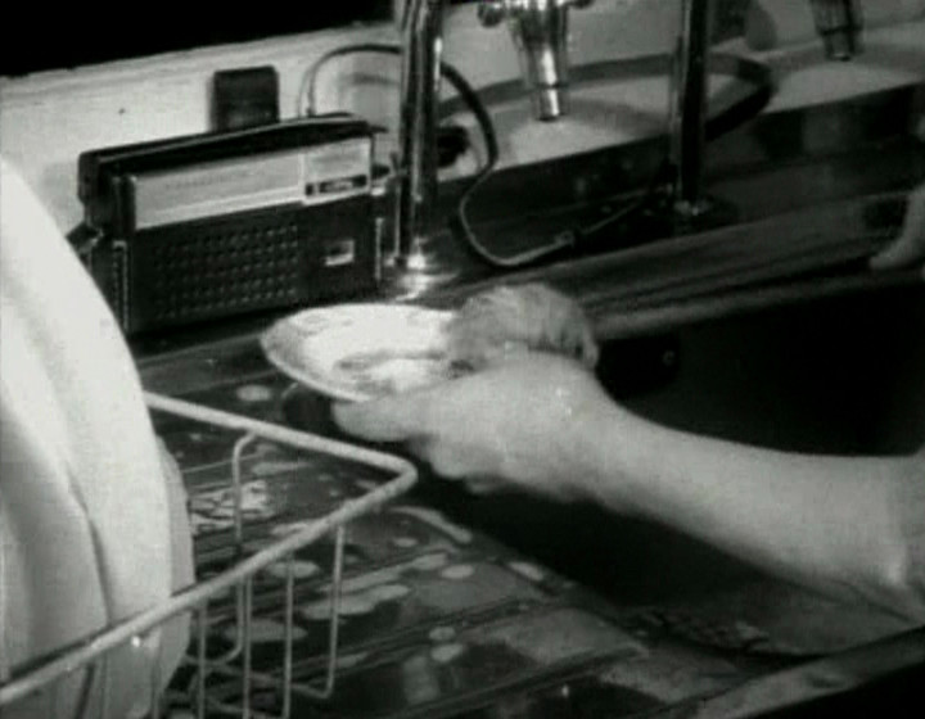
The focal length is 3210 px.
I'm wondering how far the transistor radio at pixel (x=230, y=220) is from the white plate at pixel (x=361, y=348). (Unit: cm) 17
quick check: the point at (x=158, y=548) or the faucet base at pixel (x=416, y=272) closer to cam? point at (x=158, y=548)
I'm wondering how far the point at (x=50, y=179) is from the faucet base at pixel (x=416, y=272). (Unit: cm) 27
Is the camera more than 100 centimetres away from the transistor radio? (Y/N) Y.
What distance separates the white plate at pixel (x=361, y=348) from the camera, in cm? 205
Is it the point at (x=50, y=179) or the point at (x=511, y=393) that's closer to the camera? point at (x=511, y=393)
